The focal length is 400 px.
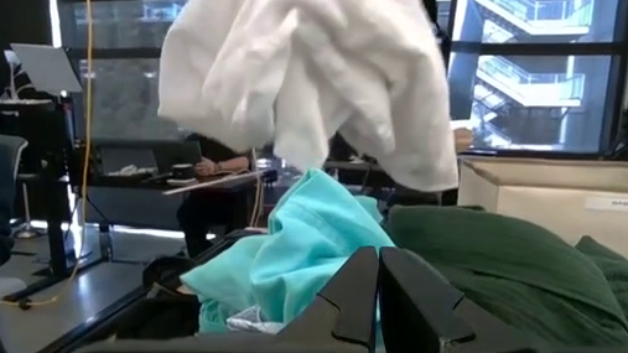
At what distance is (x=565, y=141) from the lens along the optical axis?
10.111 ft

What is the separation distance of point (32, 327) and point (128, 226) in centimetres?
144.1

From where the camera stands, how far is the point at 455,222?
300 millimetres

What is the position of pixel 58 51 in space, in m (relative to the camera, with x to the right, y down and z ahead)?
(-2.052, -1.003, 3.334)

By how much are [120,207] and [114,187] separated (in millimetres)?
1371

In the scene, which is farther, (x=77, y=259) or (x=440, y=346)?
(x=77, y=259)

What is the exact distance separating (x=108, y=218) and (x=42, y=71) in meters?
1.30

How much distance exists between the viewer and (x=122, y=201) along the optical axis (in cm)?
348.3

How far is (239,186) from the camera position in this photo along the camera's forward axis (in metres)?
2.36

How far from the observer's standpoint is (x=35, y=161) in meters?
2.27

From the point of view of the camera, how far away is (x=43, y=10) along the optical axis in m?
3.50

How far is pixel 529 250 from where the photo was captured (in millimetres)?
264

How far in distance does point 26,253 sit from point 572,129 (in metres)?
4.50

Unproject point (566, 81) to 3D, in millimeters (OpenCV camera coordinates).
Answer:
(1953, -737, 3041)

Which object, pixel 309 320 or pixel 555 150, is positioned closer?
pixel 309 320

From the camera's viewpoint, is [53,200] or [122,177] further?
[53,200]

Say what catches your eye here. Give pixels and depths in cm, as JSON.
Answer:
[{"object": "turquoise garment", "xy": [301, 234], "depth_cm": 23.7}]

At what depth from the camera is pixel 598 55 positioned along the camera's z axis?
117.40 inches
